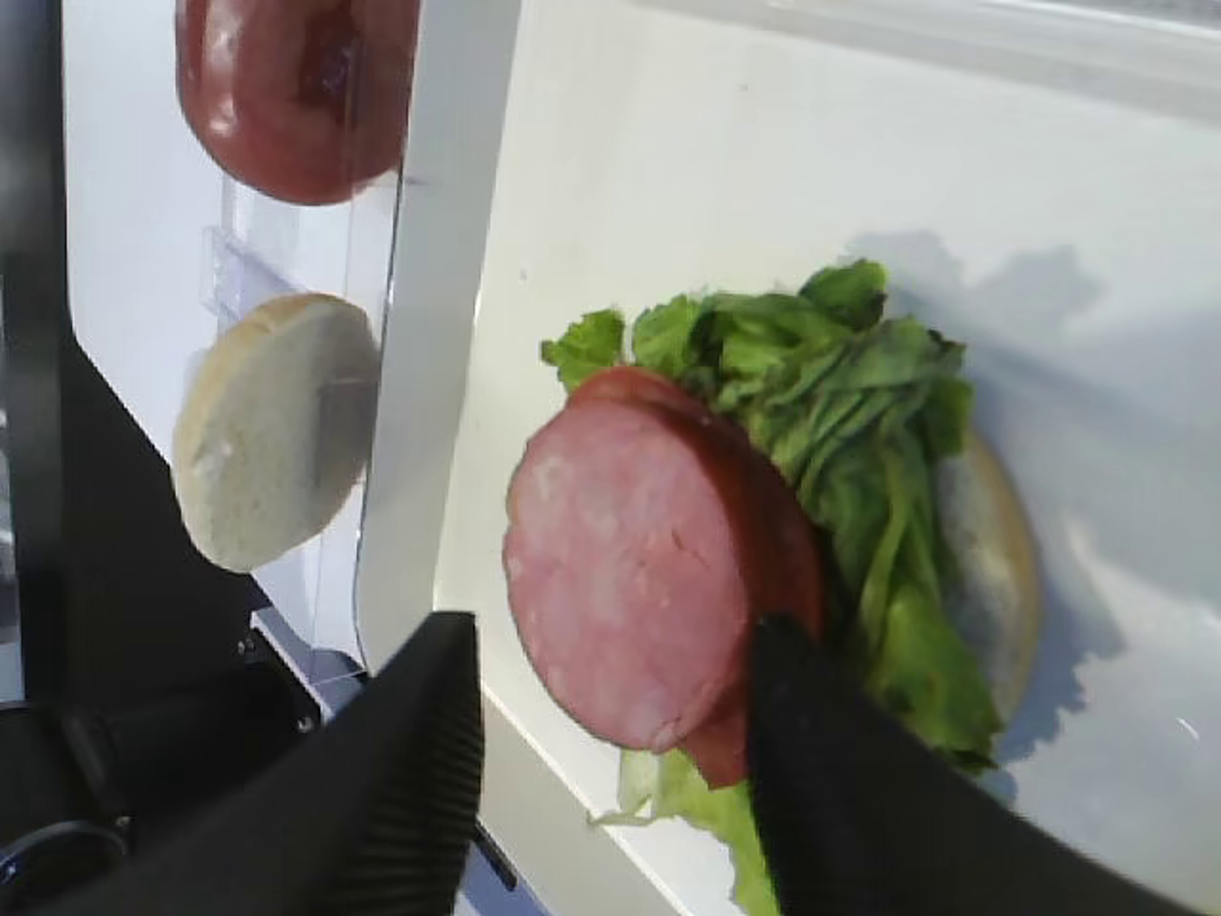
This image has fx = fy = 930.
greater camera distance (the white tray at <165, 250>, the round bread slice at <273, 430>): the white tray
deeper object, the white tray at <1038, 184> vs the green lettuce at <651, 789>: the green lettuce
